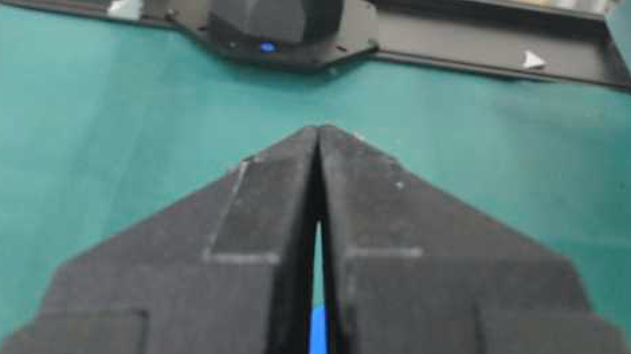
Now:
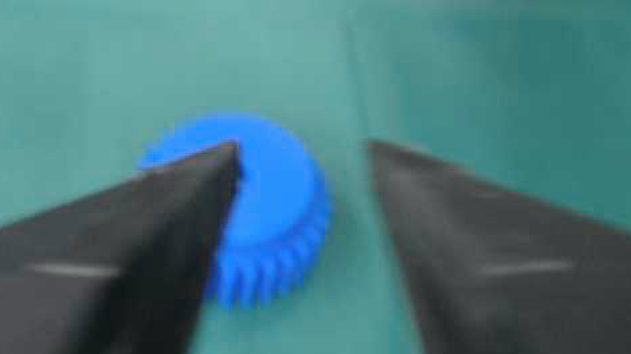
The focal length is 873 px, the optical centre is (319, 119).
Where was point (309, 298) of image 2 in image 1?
out of view
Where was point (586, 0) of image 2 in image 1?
out of view
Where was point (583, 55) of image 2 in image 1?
out of view
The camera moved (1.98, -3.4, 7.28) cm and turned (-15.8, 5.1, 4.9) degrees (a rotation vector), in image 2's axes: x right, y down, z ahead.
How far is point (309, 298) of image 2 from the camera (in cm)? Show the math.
Match in image 1: out of view, so can't triangulate
Depth ≈ 38.2 cm
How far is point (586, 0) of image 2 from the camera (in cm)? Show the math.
Match in image 1: out of view, so can't triangulate
Depth ≈ 56.9 cm
